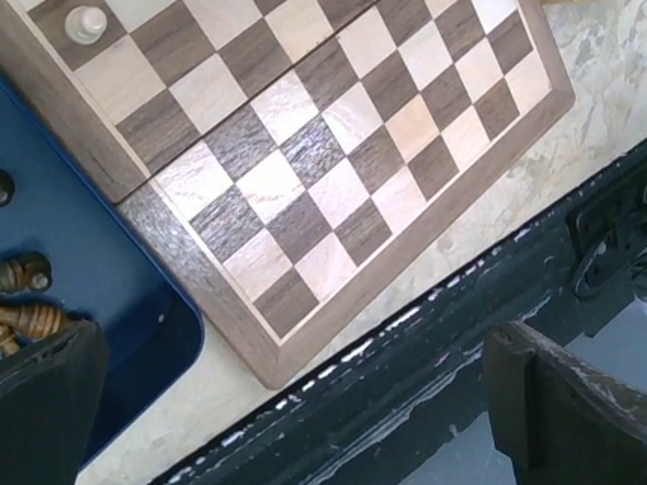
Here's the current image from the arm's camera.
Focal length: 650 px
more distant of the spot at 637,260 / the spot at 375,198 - the spot at 637,260
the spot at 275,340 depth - 36.8cm
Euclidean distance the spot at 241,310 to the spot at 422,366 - 16.1cm
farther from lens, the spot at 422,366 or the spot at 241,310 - the spot at 422,366
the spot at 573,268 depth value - 51.2cm
